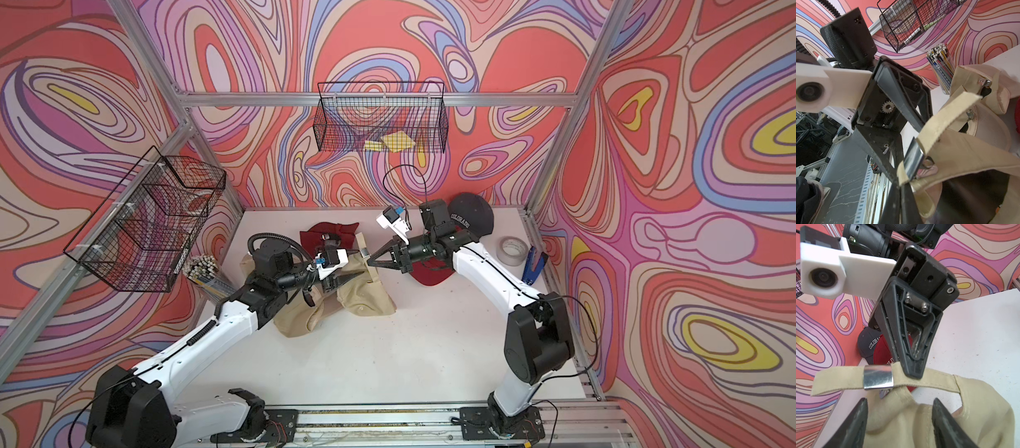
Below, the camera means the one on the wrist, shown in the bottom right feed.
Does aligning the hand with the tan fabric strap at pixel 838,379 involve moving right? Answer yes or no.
No.
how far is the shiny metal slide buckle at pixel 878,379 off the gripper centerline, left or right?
0.6 inches left.
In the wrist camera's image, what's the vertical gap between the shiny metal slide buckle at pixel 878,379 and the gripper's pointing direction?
0.8 inches up.
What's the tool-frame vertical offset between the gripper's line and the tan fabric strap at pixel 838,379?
0.8 inches up.
